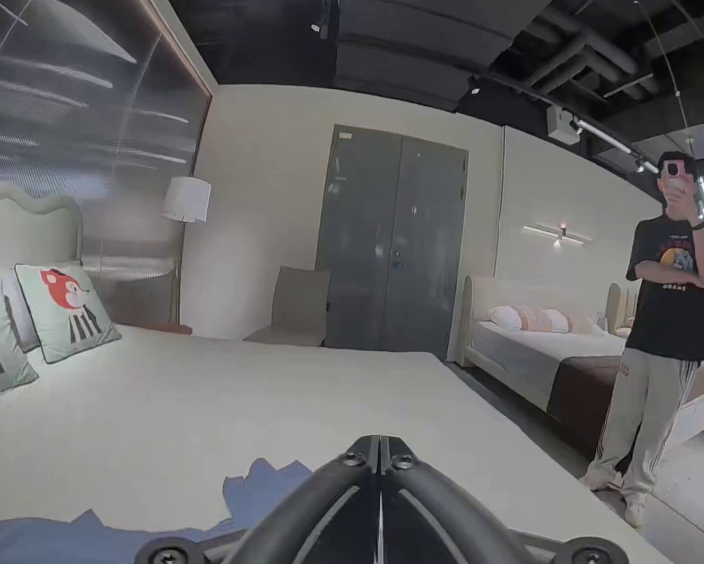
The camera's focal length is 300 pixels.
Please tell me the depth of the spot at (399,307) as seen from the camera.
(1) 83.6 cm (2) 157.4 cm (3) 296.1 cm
3

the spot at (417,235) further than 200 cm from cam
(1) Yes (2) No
1

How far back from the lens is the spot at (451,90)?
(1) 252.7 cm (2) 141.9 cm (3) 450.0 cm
1

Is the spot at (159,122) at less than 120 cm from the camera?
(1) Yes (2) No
2

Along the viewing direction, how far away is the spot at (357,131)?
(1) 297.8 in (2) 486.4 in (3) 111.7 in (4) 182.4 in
3

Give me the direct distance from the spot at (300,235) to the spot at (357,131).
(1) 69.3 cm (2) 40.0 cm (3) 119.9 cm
3

